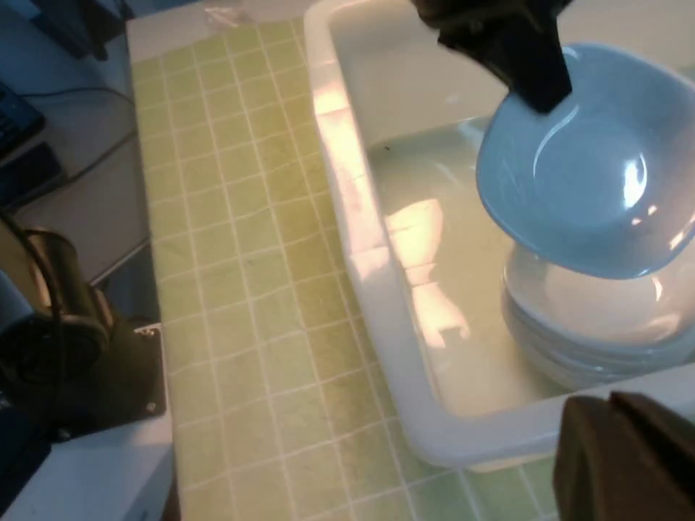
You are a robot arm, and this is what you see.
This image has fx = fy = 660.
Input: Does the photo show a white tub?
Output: yes
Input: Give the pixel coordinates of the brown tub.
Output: not in this picture
